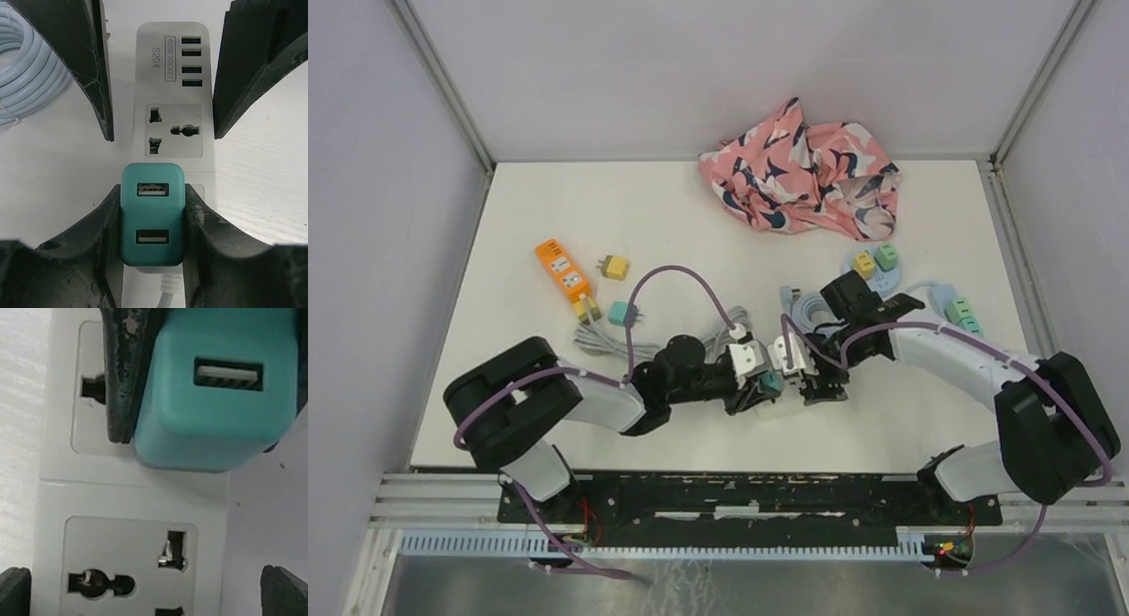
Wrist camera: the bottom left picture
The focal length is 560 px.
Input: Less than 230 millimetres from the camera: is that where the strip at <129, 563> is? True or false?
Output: true
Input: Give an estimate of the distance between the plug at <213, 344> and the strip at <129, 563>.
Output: about 62 millimetres
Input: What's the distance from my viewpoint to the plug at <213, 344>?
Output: about 98 millimetres
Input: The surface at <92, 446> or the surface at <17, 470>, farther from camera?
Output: the surface at <17, 470>
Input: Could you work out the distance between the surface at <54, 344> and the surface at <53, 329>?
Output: about 4 millimetres
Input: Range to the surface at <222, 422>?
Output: about 96 millimetres
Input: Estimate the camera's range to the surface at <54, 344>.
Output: about 140 millimetres
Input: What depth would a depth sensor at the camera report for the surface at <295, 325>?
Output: about 101 millimetres
